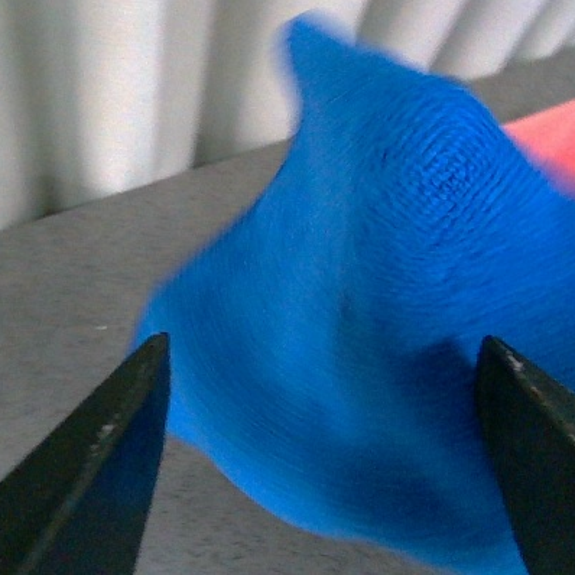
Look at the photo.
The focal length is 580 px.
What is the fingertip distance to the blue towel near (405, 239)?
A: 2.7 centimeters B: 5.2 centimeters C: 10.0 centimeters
A: 2.7 centimeters
